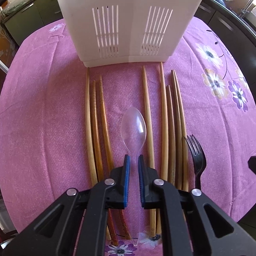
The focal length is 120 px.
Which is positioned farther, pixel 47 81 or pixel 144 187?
pixel 47 81

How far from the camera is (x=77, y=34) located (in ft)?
0.301

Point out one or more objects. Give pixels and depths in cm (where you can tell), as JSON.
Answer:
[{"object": "white slotted utensil holder", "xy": [126, 29], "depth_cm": 9.8}, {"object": "black plastic fork", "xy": [197, 155], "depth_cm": 12.7}, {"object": "clear plastic spoon", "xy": [133, 129]}]

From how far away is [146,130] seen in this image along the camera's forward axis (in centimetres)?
13.9

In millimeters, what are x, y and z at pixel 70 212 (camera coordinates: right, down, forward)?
(-34, 49, 52)

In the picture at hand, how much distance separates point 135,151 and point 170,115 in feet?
0.208

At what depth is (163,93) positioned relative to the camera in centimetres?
14.9

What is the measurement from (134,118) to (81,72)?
0.103 m

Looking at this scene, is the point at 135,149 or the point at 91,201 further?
the point at 135,149

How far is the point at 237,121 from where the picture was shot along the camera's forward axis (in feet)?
0.496

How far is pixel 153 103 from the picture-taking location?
149mm

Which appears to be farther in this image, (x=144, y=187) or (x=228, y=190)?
(x=228, y=190)

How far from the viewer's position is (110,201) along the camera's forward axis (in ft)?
0.218

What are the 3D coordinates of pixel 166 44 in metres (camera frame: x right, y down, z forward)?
(0.048, -0.108, 0.123)

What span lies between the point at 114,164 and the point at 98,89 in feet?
0.310

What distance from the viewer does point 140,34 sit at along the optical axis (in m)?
0.105

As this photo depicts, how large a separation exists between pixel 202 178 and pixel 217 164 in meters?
0.033

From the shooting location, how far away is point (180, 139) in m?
0.138
